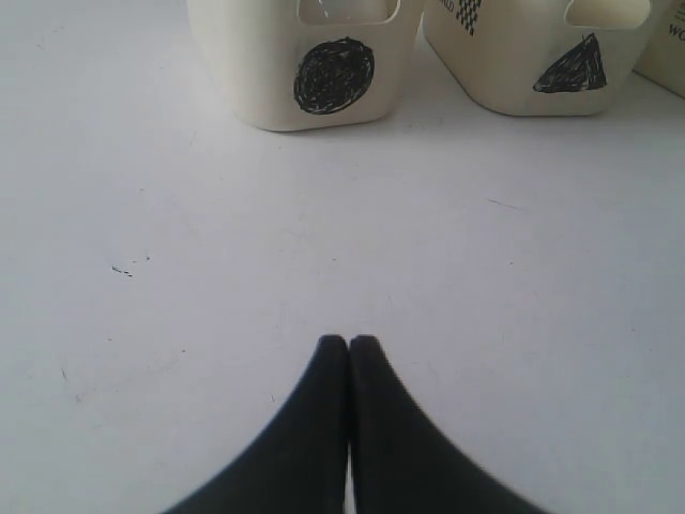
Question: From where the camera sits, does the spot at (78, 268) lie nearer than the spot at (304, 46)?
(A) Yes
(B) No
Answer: (A) Yes

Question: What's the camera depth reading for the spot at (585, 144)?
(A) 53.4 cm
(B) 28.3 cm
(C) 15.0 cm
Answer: (A) 53.4 cm

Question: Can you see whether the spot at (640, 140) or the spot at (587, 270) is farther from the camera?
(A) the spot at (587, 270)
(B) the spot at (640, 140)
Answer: (B) the spot at (640, 140)

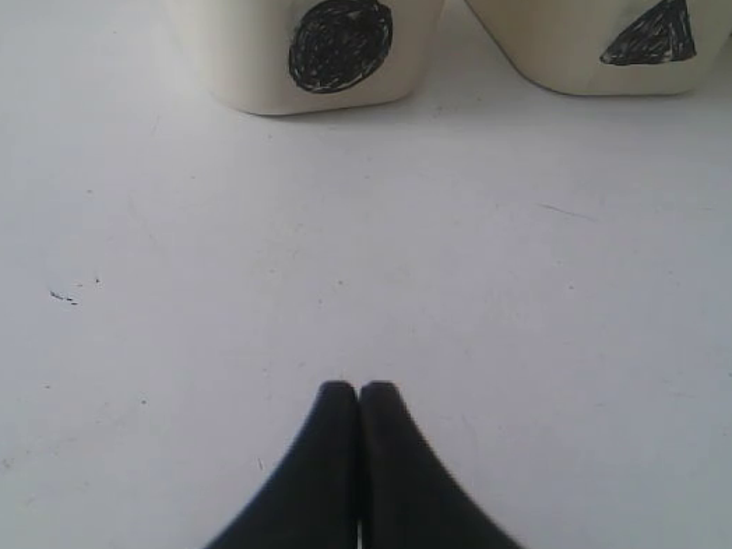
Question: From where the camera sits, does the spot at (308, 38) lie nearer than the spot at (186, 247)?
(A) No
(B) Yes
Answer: (A) No

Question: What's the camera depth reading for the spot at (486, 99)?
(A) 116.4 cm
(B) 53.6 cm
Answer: (B) 53.6 cm

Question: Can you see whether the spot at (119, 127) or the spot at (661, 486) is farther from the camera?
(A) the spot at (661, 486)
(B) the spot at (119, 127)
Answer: (B) the spot at (119, 127)

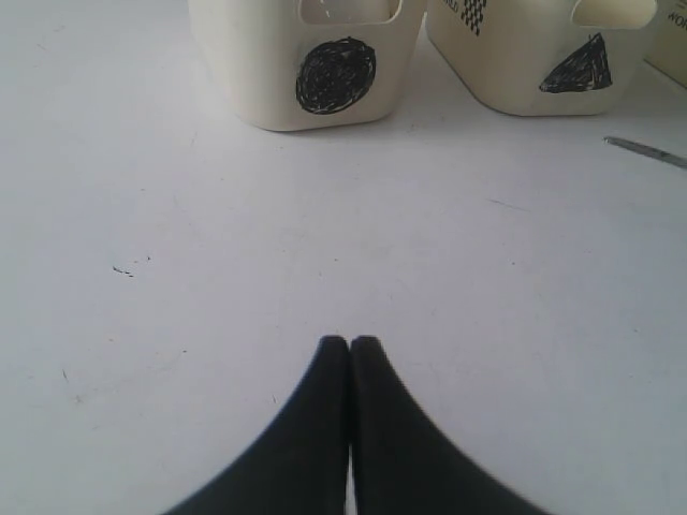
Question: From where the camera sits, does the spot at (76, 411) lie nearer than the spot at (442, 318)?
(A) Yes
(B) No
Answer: (A) Yes

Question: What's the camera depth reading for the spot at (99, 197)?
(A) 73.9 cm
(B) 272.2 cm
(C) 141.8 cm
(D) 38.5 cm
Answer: (D) 38.5 cm

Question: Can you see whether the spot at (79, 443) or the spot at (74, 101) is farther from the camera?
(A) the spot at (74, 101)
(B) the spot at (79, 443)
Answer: (A) the spot at (74, 101)

